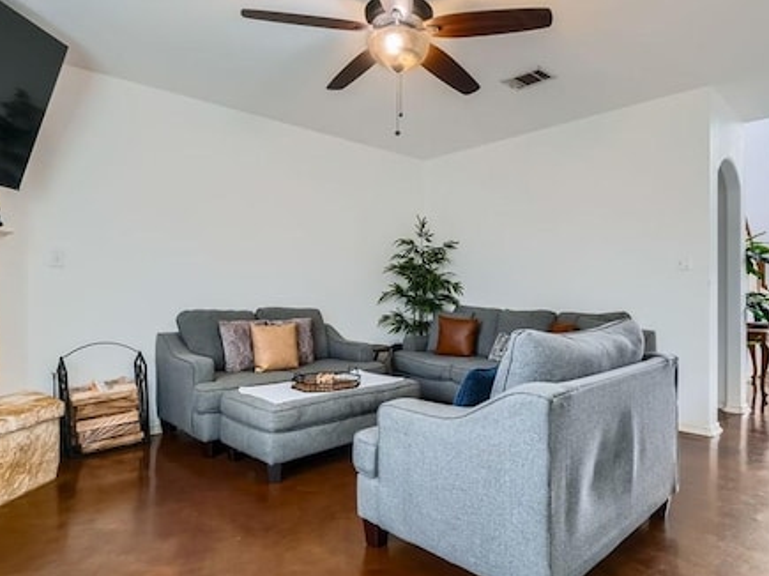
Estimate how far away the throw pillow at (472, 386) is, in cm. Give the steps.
Opposite edges: (454, 404), (496, 368)
Actual span ≈ 21.4 cm
Span in pixels = √((496 - 454)² + (404 - 368)²) = 55 px
Focal length ≈ 490 px
Depth = focal length · actual span / span in pixels = 490 · 21.4 / 55 = 190.7 cm
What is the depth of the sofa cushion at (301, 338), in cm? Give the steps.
Opposite edges: (296, 317), (312, 362)
Actual span ≈ 40.3 cm
Span in pixels = √((312 - 296)² + (362 - 317)²) = 48 px
Depth = focal length · actual span / span in pixels = 490 · 40.3 / 48 = 411.4 cm
